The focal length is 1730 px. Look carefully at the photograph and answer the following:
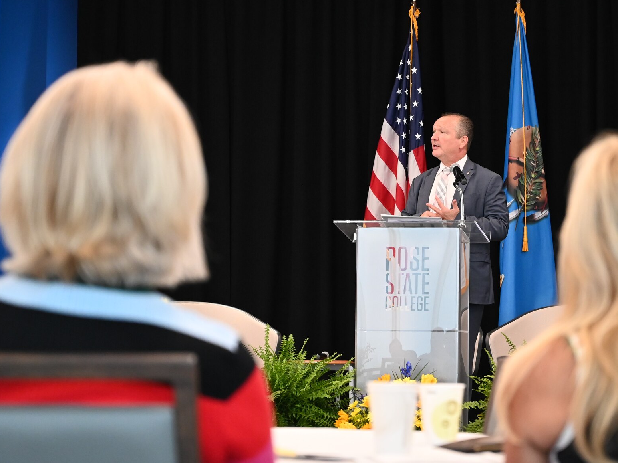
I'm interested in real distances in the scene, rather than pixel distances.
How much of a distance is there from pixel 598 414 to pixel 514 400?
16 centimetres

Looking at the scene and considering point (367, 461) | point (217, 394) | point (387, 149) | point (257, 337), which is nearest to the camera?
point (217, 394)

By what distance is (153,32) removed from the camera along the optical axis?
13.0 meters

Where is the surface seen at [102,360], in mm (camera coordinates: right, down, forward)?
(-205, 128, 1714)

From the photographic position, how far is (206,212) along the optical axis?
13.0 metres

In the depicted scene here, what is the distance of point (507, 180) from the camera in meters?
11.3

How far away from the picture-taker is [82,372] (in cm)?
170

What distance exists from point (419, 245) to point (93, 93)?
4960 mm

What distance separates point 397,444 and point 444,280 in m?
4.19

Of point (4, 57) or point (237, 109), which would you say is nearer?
point (4, 57)

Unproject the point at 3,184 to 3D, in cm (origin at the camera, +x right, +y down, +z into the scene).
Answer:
(-37, -6, 208)

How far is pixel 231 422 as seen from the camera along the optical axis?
1.97 m

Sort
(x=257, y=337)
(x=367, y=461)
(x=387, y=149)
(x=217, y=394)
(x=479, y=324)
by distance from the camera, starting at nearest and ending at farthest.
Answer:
(x=217, y=394), (x=367, y=461), (x=257, y=337), (x=479, y=324), (x=387, y=149)

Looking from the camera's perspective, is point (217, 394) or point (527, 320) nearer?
point (217, 394)

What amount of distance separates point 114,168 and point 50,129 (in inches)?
3.9

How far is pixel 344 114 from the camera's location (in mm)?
12668

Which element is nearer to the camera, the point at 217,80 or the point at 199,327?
the point at 199,327

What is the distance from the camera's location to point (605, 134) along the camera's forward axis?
105 inches

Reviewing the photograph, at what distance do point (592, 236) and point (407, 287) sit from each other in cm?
470

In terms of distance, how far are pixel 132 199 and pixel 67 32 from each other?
10964mm

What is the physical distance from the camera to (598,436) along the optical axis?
84.0 inches

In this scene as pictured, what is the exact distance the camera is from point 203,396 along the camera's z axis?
1.96 m

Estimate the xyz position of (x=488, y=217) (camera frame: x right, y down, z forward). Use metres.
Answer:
(1.04, -0.08, 10.03)
